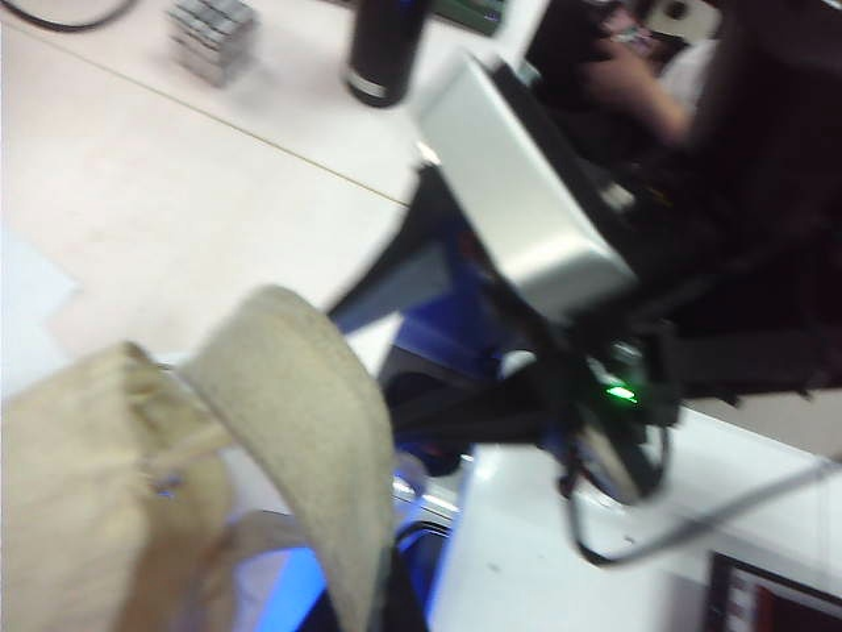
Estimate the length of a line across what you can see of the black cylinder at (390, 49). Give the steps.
True size ≈ 6.0 cm
Edge pixels: (353, 40), (415, 56)
Size in the image = √((415 - 353)² + (56 - 40)²) = 64 px
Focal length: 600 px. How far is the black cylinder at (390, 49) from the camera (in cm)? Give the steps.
Depth = focal length · true size / size in the image = 600 · 6.0 / 64 = 56.2 cm
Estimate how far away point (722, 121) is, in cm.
18.5
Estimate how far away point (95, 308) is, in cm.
48.0
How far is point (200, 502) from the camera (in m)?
0.425
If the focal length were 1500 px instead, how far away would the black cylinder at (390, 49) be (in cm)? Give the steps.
Depth = focal length · true size / size in the image = 1500 · 6.0 / 64 = 140.6 cm
